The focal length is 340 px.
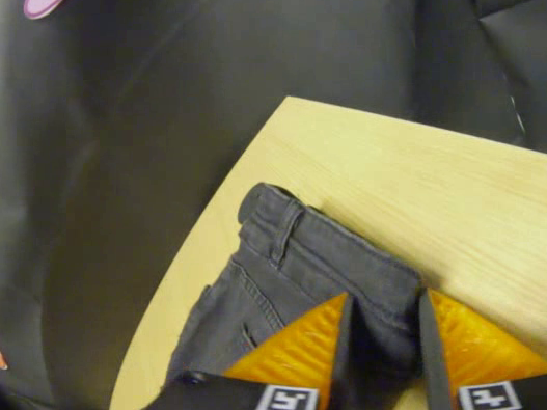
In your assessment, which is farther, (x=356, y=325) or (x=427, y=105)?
(x=427, y=105)

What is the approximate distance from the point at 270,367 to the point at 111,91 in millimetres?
410

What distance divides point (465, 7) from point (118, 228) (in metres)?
0.67

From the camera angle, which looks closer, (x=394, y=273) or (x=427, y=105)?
(x=394, y=273)

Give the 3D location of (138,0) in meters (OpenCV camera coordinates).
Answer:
(-0.208, -0.280, 0.339)

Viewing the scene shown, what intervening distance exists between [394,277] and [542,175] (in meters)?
0.08

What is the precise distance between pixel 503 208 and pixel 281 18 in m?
0.41

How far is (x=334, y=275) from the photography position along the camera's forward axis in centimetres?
16.0

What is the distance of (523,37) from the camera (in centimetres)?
39.0

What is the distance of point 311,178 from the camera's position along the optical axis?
260 mm

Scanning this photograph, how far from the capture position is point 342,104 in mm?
438

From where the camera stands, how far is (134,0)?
337 mm

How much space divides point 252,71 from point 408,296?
392mm

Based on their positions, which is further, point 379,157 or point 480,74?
point 480,74

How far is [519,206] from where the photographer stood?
4.26 inches

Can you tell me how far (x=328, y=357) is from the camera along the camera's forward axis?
9.4cm

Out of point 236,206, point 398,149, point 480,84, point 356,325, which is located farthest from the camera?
point 480,84

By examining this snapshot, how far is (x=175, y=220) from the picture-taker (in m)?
0.47

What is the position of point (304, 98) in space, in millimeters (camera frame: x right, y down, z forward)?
(37, -164, 435)

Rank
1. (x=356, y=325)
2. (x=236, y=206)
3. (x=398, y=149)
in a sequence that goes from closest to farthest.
1. (x=356, y=325)
2. (x=398, y=149)
3. (x=236, y=206)

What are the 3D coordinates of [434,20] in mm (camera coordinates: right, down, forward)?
(228, -323, 394)

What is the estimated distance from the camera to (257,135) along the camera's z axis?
0.43 metres

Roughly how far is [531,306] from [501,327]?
0.01m
